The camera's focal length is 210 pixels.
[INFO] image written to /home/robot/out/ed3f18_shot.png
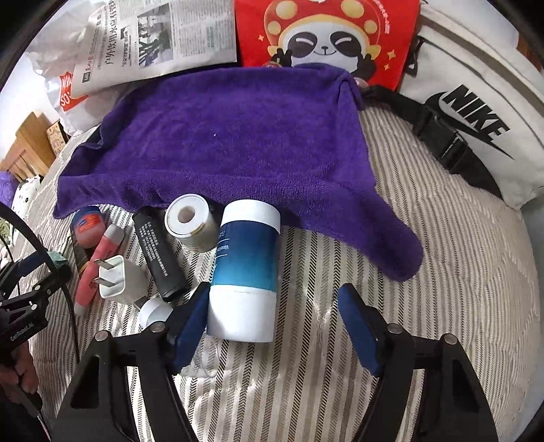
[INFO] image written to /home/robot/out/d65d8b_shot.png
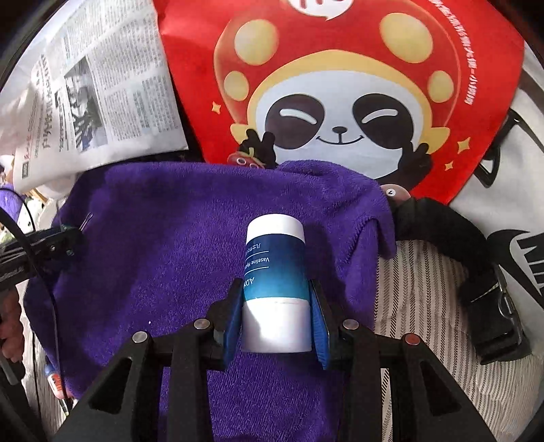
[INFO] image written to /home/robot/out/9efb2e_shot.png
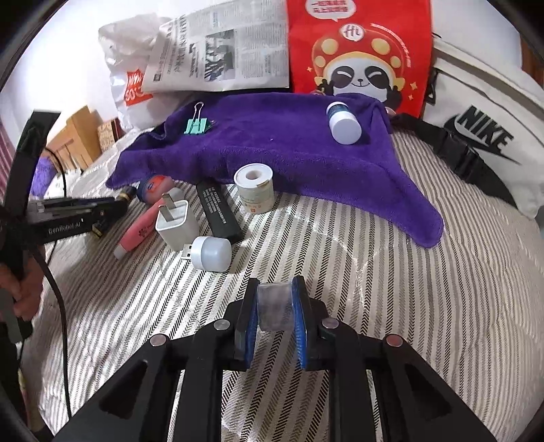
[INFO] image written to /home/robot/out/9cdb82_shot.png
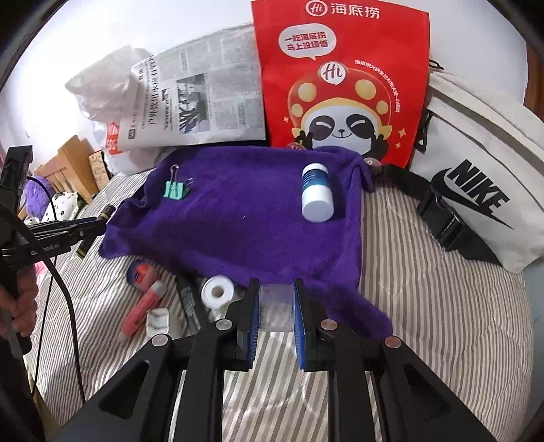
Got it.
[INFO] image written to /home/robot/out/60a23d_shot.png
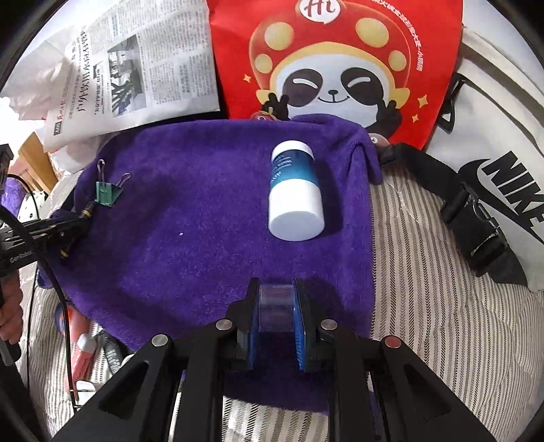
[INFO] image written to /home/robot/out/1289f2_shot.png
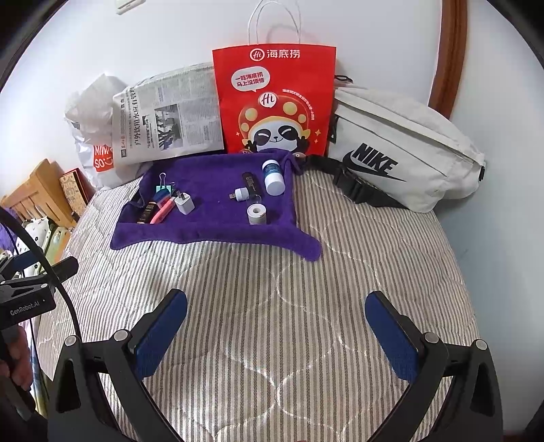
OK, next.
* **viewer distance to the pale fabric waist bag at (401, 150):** 310 millimeters
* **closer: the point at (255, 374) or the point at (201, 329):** the point at (255, 374)
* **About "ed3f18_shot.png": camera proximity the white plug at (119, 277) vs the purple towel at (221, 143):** the white plug
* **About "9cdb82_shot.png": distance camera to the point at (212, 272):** 188 millimeters
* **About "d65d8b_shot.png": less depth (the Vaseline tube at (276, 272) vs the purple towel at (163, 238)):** the Vaseline tube
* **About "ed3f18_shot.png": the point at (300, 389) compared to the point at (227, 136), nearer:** the point at (300, 389)
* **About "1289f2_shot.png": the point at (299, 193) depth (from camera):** 404 millimeters
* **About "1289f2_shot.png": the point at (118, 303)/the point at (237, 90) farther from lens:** the point at (237, 90)
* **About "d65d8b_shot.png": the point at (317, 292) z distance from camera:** 99 millimeters
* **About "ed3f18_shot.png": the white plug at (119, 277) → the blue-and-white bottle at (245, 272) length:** 87 millimeters
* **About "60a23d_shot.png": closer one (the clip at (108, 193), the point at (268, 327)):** the point at (268, 327)
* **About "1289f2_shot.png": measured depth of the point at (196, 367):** 212 millimeters
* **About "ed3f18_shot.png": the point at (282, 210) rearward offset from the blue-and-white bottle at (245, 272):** 29 millimeters
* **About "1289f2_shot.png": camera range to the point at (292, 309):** 265 millimeters
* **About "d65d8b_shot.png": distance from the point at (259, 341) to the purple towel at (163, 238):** 122 millimeters
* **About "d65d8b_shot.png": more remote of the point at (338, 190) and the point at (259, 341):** the point at (338, 190)
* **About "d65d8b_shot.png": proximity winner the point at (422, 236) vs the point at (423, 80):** the point at (423, 80)
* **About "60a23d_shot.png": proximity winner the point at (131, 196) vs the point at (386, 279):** the point at (386, 279)
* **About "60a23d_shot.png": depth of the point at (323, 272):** 136 millimeters
